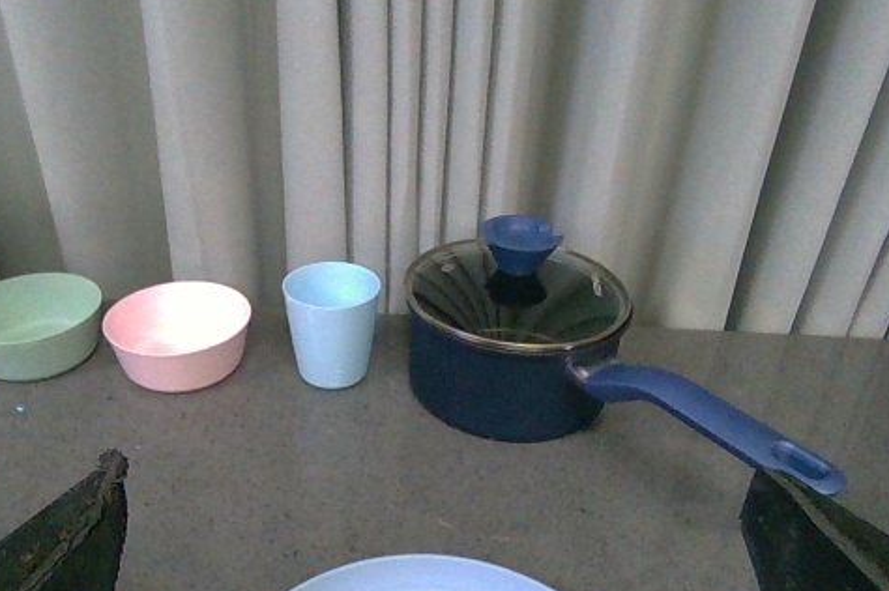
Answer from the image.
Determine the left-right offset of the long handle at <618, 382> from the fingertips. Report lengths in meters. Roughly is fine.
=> Just about 0.15 m to the right.
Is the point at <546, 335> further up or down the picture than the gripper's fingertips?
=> The point at <546, 335> is further up in the picture.
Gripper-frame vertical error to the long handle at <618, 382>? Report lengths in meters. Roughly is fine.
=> Shift 0.20 m down.
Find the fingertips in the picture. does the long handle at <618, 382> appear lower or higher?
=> In the picture, the long handle at <618, 382> appears higher than the fingertips.
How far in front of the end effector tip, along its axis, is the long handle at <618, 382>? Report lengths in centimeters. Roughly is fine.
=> Estimated 31 cm.
